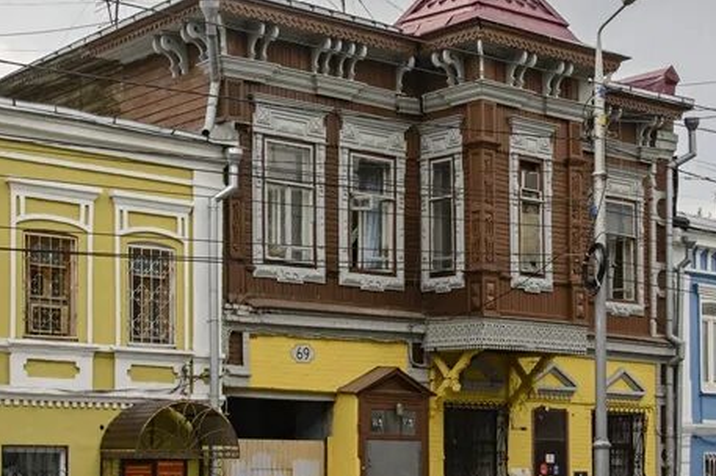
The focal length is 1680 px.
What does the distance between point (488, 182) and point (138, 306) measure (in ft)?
20.7

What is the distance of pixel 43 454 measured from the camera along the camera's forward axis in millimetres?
22865

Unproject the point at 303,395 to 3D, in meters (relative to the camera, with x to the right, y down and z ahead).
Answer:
(-0.85, 2.45, 26.15)

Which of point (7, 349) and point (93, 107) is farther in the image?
point (93, 107)

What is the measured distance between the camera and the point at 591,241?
27.2 meters

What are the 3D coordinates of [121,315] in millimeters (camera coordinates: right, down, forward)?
(-3363, 1103, 23926)

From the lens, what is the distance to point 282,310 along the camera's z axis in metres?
25.7

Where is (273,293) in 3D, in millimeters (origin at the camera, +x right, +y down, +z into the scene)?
(-1303, 857, 25879)

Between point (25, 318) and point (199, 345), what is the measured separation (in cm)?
294

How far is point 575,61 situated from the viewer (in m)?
28.8

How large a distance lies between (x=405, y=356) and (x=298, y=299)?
246 cm

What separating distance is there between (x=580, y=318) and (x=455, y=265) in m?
2.74

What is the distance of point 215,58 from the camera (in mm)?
25435

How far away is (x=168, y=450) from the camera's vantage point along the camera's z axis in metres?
23.7

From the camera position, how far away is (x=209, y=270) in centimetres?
2507

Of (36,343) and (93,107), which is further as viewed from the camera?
(93,107)

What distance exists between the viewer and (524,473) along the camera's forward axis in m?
29.0

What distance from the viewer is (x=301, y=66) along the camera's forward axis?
26641mm

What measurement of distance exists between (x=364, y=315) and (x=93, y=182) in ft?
17.7

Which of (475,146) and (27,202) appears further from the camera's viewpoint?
(475,146)

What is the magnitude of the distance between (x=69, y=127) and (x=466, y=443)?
30.6 feet
